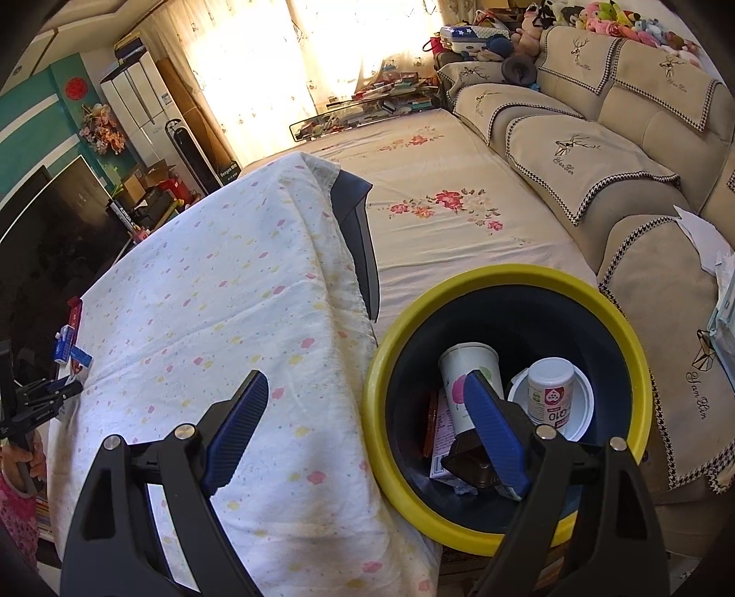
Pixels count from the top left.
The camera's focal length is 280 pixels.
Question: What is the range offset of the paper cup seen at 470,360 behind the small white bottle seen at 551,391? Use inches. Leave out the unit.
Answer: 2.3

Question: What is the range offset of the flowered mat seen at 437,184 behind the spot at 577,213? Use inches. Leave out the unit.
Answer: 20.4

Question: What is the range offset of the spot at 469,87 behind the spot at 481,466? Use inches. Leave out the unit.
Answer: 42.6

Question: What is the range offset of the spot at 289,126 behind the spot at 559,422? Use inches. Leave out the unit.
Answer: 77.3

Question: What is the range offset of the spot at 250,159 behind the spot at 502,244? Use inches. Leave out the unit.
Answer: 62.1

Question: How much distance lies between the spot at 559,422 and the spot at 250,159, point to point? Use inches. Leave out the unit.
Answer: 118.6

